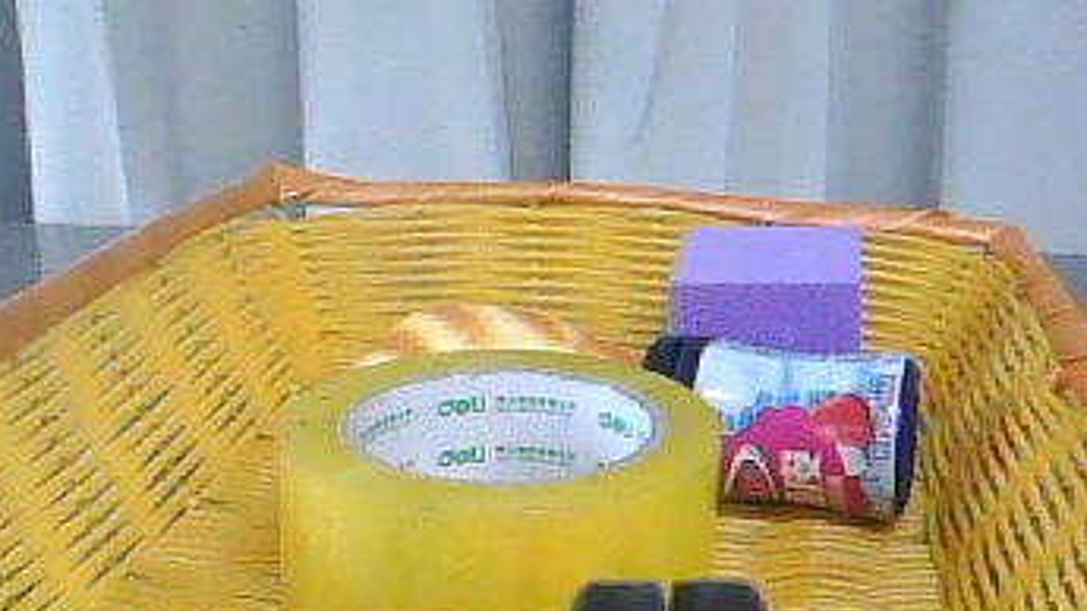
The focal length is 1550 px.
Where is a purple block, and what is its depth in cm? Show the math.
Pixel: (776, 288)
Opposite edges: (672, 289), (861, 289)
Span in the image = 861 - 672 = 189 px
Physical span ~ 5.7 cm
Depth = focal length * physical span / span in the image = 1550 * 5.7 / 189 = 46.7 cm
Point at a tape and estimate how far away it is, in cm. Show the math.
Pixel: (392, 518)
Opposite edges: (280, 499), (715, 478)
Span in the image = sqrt((715 - 280)**2 + (499 - 478)**2) = 436 px
Physical span ~ 10.1 cm
Depth = focal length * physical span / span in the image = 1550 * 10.1 / 436 = 35.9 cm
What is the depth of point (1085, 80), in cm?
72.3
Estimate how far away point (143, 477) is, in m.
0.421
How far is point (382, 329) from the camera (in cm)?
55.4
